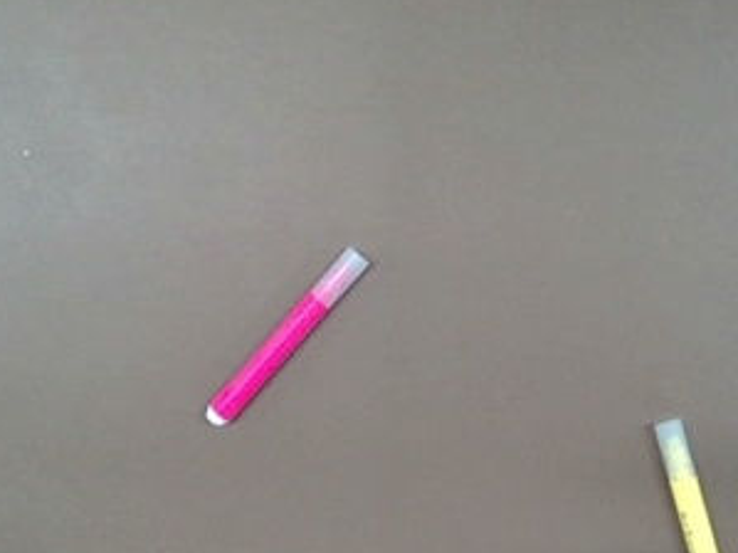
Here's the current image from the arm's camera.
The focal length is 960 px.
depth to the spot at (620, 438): 56.6 cm
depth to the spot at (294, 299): 57.3 cm
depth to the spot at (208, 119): 57.3 cm
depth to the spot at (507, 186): 56.6 cm
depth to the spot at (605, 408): 56.6 cm
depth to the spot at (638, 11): 56.1 cm
